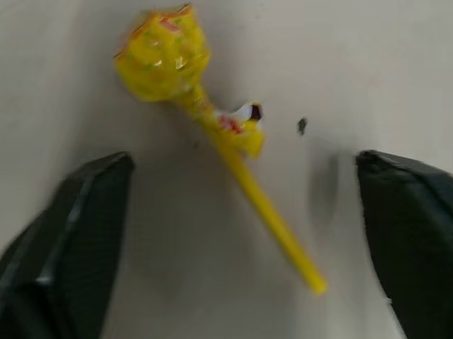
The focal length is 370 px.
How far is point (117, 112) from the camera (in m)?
0.100
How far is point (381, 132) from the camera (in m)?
0.112
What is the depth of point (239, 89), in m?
0.107
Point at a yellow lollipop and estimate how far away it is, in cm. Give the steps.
Position in the image: (195, 103)
Endpoints: (140, 19), (326, 286)
Size in the image = √((326 - 140)² + (286 - 19)²) = 325 px
Real size ≈ 8.5 cm
Distance from the camera = focal length · real size / size in the image = 370 · 8.5 / 325 = 9.7 cm
